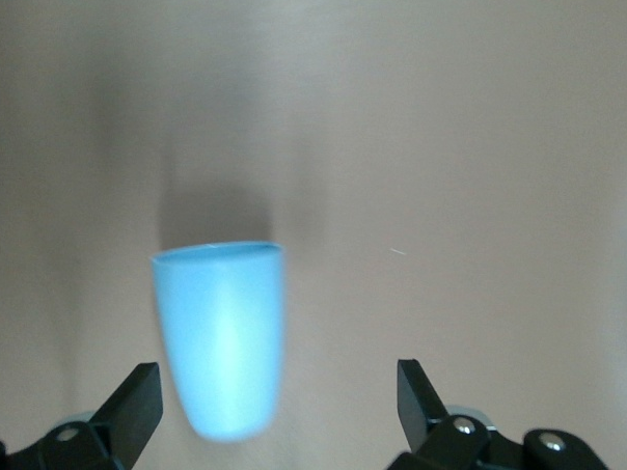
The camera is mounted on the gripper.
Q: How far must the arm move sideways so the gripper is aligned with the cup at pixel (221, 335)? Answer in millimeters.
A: left by 32
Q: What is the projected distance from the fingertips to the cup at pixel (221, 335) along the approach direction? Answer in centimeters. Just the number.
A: 3.9
